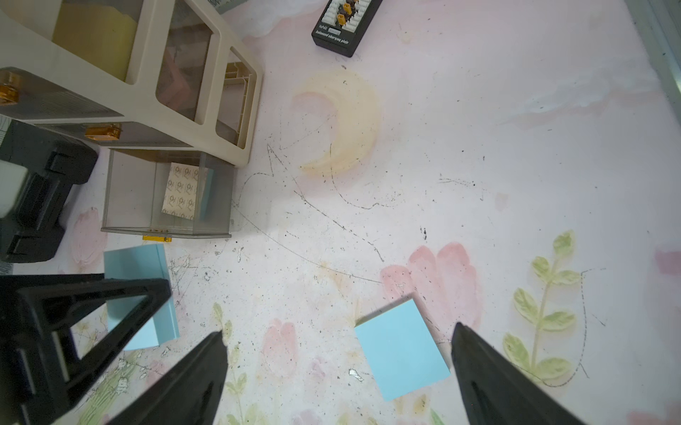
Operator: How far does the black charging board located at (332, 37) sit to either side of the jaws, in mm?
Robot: 10 millimeters to the left
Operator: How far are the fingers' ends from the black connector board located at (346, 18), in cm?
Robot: Roughly 38.7 centimeters
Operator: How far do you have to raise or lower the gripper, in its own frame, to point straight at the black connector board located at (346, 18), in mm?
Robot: 162 millimeters up
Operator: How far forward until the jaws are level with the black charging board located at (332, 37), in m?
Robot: Roughly 0.338 meters
